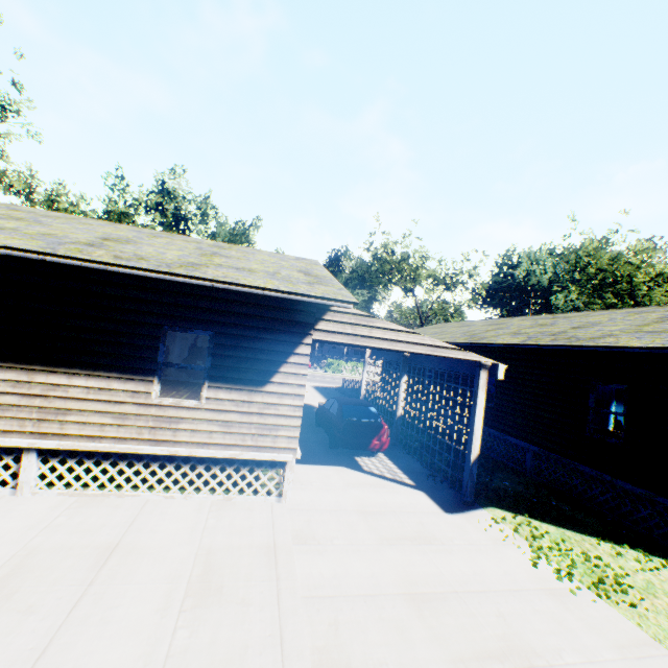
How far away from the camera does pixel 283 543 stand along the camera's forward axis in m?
5.94

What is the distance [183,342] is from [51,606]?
13148 mm

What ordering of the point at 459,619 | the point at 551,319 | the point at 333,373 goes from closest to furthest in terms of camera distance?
the point at 459,619 < the point at 551,319 < the point at 333,373

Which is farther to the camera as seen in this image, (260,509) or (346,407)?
(346,407)

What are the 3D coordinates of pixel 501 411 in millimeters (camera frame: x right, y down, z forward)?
(6634, 3079, 13227)

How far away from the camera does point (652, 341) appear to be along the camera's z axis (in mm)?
7684

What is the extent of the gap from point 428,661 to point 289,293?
552 cm

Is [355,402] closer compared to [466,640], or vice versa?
[466,640]

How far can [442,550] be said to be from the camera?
636 cm

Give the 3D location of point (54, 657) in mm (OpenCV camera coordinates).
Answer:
(-2911, 3368, 3482)

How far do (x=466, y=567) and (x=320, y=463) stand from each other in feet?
16.5

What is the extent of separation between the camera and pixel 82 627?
12.6 feet

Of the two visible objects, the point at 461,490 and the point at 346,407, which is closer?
the point at 461,490

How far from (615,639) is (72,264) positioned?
9.94 meters

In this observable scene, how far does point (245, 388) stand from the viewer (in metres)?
7.25

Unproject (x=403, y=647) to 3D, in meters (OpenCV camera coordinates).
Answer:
(0.86, 3.88, 4.13)

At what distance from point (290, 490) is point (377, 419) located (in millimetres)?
5030

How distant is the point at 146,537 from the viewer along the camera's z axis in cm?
562

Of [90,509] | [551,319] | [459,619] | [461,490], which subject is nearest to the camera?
[459,619]

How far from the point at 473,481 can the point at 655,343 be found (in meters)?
5.20

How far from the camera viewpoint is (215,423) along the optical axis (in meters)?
7.11

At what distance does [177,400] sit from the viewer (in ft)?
22.9

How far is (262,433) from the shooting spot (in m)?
7.31
